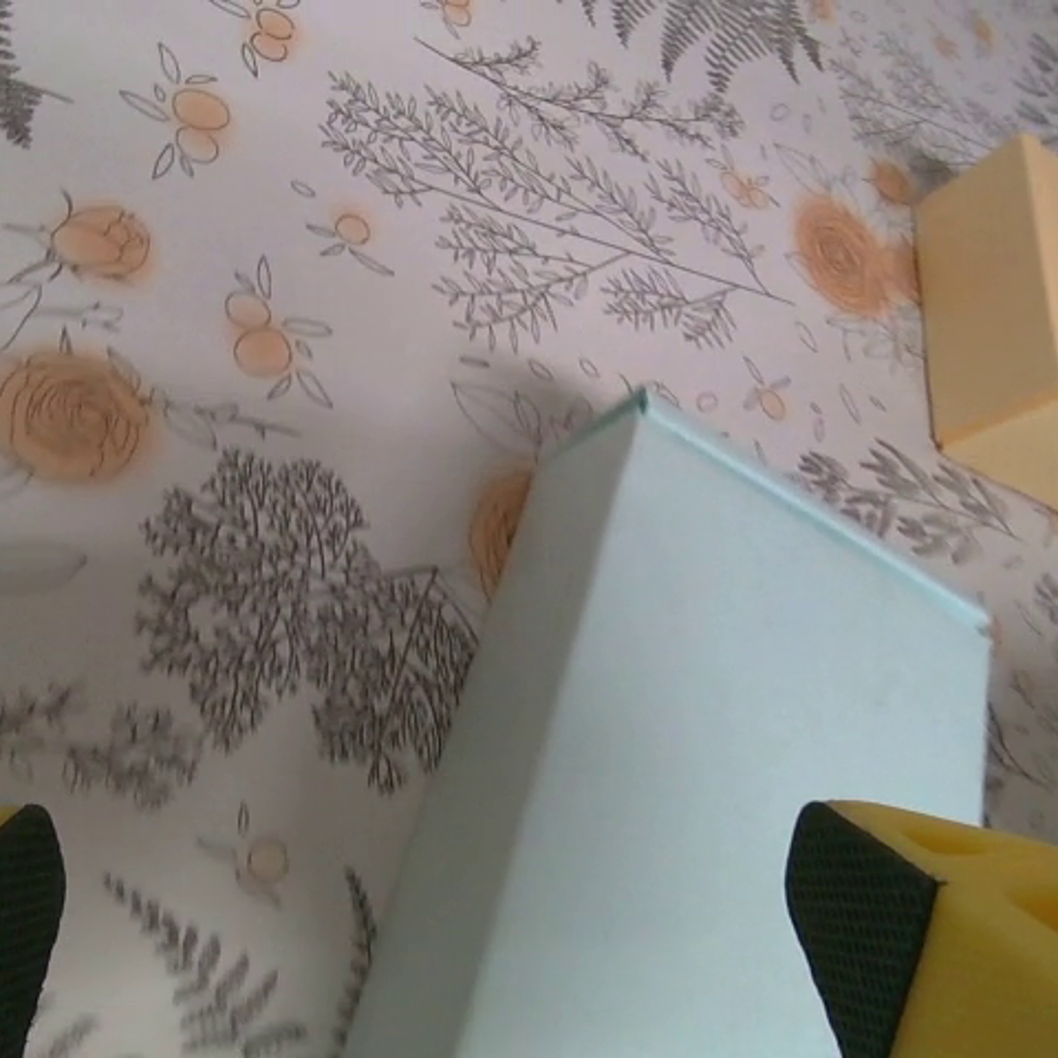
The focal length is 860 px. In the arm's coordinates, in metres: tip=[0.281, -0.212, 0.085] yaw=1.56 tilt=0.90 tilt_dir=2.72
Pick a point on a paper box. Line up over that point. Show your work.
Paper box: at (1012, 236)
Going straight down, the gripper lands at: (248, 845)
Error right in the picture ≈ 0.228 m
Error up in the picture ≈ 0.180 m
Picture right, in the arm's axes = (cos(yaw), sin(yaw)) = (cos(1.56), sin(1.56)) = (0.011, 1.000)
Picture up, in the arm's axes = (-sin(yaw), cos(yaw)) = (-1.000, 0.011)
Move = error right * picture right + error up * picture up = 0.228 * (0.011, 1.000) + 0.180 * (-1.000, 0.011) = (-0.177, 0.230) m
Goal = tip + move = (0.281, -0.212) + (-0.177, 0.230) = (0.104, 0.018) m
Length of the move = sqrt((-0.177)^2 + 0.230^2) = 0.290 m
Lined up to begin with (within 0.02 m)? 0.290 >= 0.02, so no
